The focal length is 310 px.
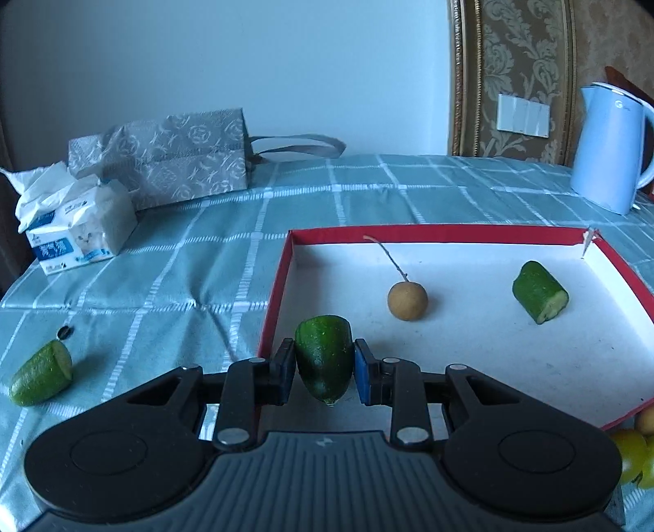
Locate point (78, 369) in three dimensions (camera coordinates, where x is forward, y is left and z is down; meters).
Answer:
(0.171, 0.190, 0.075)

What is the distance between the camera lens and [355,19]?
48.0 cm

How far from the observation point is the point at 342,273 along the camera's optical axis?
24.5 cm

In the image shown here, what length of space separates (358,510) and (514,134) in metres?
0.800

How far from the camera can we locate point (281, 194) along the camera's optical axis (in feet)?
1.285

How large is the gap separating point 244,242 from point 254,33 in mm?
517

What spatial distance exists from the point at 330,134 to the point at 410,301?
0.552 metres

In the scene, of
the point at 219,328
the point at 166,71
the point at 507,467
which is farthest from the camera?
the point at 166,71

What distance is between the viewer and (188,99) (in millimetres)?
561

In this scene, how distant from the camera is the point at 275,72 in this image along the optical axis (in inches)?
21.52

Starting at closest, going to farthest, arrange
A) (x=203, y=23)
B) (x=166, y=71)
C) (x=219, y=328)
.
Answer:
(x=219, y=328)
(x=203, y=23)
(x=166, y=71)

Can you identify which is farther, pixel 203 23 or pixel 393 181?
pixel 203 23

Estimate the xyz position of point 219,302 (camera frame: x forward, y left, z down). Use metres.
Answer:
(0.230, 0.082, 0.024)

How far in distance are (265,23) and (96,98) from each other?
0.456 m

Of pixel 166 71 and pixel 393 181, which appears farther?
pixel 166 71

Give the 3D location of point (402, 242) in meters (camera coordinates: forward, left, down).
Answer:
(0.249, -0.065, -0.025)

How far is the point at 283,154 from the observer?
0.516 metres

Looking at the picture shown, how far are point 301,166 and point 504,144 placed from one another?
0.503m

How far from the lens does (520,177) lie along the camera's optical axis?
443 mm

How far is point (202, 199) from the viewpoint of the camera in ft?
1.304

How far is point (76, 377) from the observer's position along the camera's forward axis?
0.165 meters

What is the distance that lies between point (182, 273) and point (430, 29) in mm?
685

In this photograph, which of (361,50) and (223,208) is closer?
(223,208)
